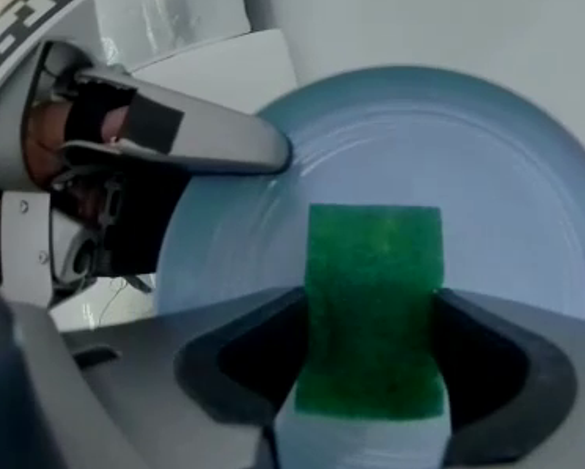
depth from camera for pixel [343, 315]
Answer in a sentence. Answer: It's 9.7 centimeters away.
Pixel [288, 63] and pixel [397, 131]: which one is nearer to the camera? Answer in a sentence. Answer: Pixel [397, 131] is nearer.
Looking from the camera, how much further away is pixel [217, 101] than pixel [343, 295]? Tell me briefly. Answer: 31.7 centimeters farther.
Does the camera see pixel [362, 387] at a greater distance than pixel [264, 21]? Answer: No.
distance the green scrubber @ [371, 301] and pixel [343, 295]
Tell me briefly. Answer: Approximately 1.2 centimeters.
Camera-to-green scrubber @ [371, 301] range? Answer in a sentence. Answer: The green scrubber @ [371, 301] sits about 9.3 centimeters away.
